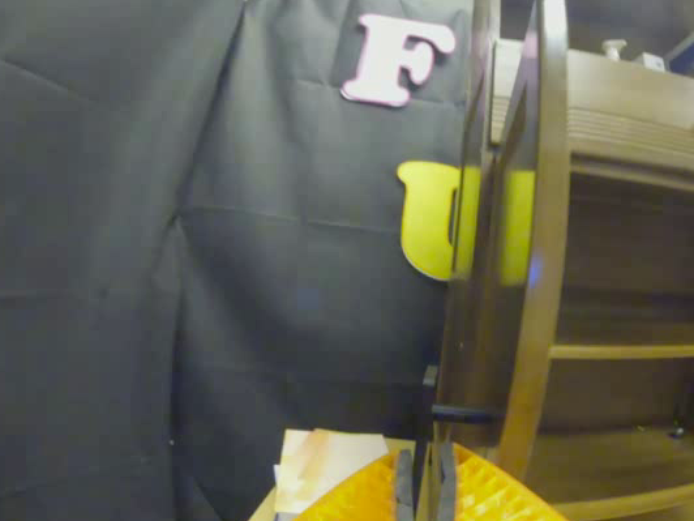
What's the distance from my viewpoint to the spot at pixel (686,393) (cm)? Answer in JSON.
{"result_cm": 69.1}

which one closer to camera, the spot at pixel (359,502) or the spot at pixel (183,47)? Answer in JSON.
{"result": "spot at pixel (359,502)"}

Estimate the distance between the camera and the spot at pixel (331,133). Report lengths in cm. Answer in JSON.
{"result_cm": 103.8}

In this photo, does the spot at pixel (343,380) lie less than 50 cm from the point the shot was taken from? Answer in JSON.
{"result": false}

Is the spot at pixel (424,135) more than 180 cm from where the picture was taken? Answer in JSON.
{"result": false}

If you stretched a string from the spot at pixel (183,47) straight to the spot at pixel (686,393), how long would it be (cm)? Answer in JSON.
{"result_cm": 153.8}

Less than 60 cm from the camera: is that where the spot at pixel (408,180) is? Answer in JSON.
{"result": false}

